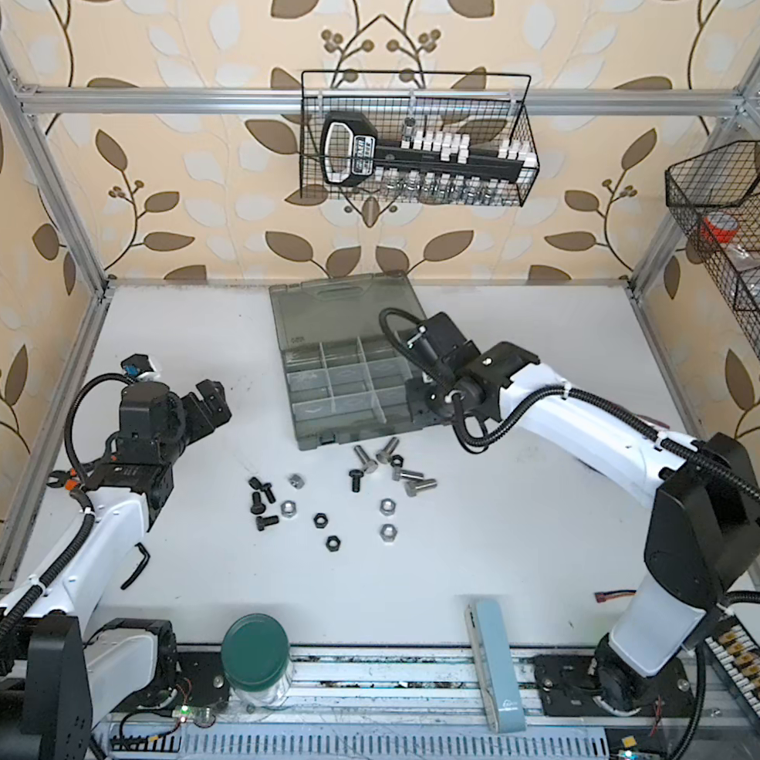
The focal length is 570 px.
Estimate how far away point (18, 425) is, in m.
0.987
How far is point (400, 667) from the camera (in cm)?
77.3
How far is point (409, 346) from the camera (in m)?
0.710
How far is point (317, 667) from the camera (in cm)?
77.9
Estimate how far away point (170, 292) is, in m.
1.223
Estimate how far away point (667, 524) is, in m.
0.464
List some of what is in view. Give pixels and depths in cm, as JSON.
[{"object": "socket set rail", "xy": [416, 166], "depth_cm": 85.8}, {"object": "green lid glass jar", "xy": [255, 651], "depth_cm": 68.6}]
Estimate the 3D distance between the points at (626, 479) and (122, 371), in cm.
60.2
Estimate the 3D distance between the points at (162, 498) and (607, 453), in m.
0.465
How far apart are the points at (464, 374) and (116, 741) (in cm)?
65.5
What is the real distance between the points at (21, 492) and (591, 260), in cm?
119.4
